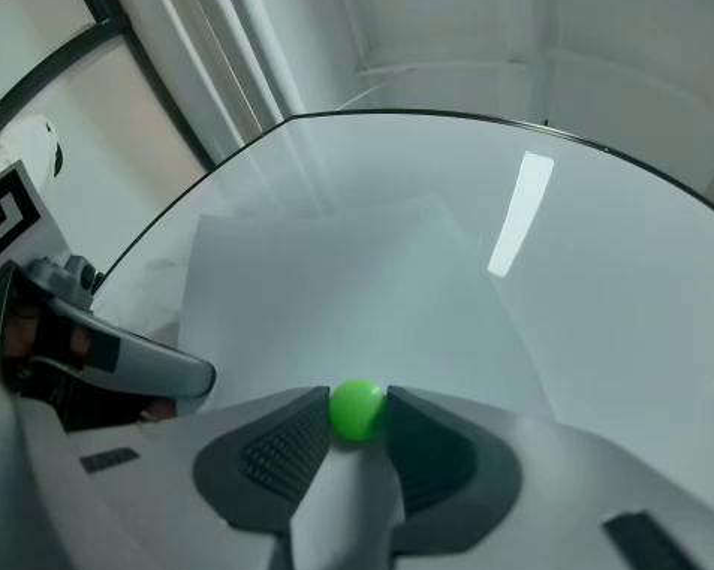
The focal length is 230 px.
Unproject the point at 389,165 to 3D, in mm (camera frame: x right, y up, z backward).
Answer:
(35, 128, -222)

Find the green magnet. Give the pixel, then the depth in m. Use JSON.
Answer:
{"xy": [358, 407], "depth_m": 0.106}

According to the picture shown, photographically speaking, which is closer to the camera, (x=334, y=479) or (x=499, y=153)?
(x=334, y=479)

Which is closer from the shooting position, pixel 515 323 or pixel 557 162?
pixel 515 323

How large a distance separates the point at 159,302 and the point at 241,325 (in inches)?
6.09

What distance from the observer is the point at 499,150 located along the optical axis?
195 mm

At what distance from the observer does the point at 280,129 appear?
1.359ft

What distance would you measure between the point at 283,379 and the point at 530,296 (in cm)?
16.3

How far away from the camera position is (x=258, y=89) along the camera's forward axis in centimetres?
48.7

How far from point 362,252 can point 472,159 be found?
0.157m

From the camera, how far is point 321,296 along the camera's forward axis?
15.3 cm

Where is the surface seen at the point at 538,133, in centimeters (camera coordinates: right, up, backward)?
(22.1, 18.2, -19.6)

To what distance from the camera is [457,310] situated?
0.124 m

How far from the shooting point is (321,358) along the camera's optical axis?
0.130m

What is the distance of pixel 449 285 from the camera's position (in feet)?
0.439

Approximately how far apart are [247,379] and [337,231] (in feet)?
0.425

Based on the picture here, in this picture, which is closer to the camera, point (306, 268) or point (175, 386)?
point (175, 386)

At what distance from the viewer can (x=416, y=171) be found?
0.206 meters
